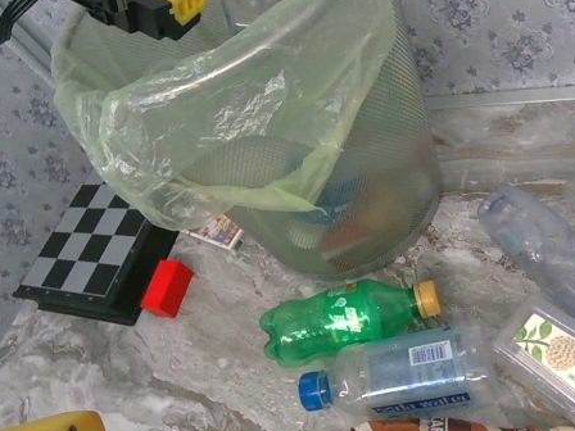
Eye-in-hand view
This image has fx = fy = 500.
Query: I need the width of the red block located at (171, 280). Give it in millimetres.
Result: approximately 40 mm
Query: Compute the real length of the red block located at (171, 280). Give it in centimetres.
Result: approximately 6.3 cm
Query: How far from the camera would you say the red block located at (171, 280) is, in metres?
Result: approximately 0.563 m
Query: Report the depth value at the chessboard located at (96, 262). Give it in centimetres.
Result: approximately 60.5 cm
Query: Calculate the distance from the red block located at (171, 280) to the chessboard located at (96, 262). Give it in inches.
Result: approximately 4.5 in
